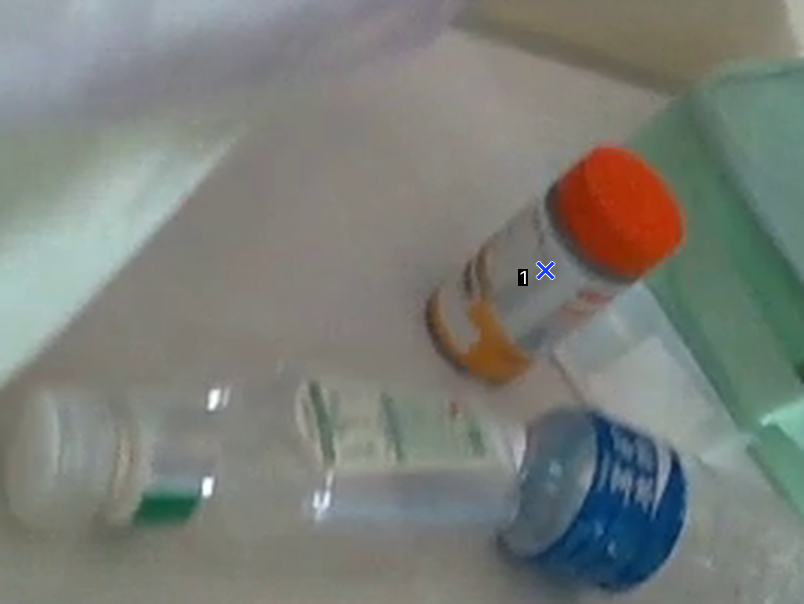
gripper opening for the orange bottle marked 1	0.049 meters
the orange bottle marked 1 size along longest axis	0.119 meters
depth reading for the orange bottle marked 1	0.468 meters
